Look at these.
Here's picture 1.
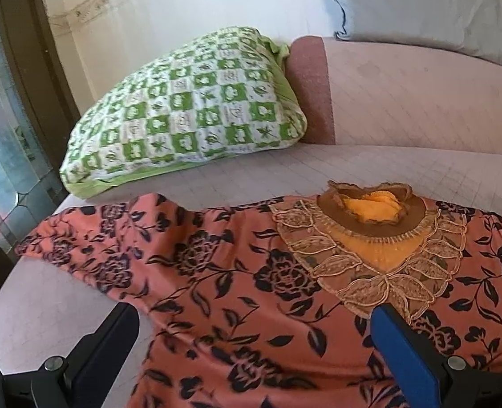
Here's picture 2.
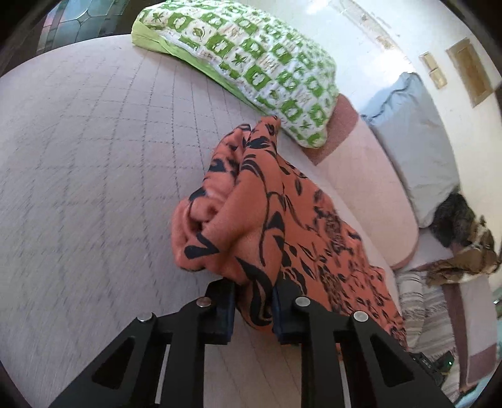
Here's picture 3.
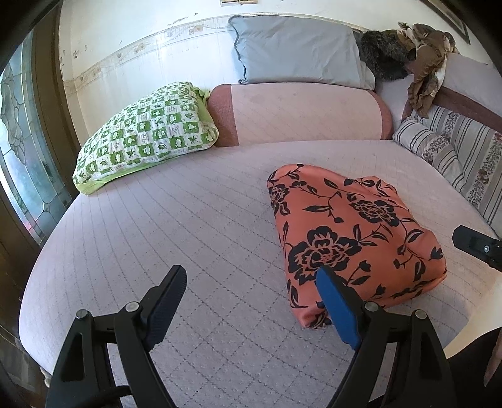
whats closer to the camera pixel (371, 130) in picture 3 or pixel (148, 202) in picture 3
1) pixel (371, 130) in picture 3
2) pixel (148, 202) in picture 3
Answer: 2)
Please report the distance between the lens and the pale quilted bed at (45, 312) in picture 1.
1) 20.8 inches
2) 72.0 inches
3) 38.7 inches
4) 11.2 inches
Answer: 4)
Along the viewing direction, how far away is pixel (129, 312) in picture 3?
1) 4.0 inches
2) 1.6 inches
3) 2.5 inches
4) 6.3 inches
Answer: 3)
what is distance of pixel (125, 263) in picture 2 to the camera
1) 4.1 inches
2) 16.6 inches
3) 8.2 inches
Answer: 1)
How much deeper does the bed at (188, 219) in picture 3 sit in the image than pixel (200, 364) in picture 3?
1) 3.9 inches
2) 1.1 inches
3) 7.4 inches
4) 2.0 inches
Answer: 3)
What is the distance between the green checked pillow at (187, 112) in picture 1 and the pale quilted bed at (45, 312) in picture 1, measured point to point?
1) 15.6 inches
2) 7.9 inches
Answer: 1)
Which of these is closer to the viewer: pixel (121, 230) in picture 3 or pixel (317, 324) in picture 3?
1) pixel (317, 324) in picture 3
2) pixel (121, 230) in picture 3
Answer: 1)
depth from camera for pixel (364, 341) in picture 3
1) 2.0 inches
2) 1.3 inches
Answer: 1)
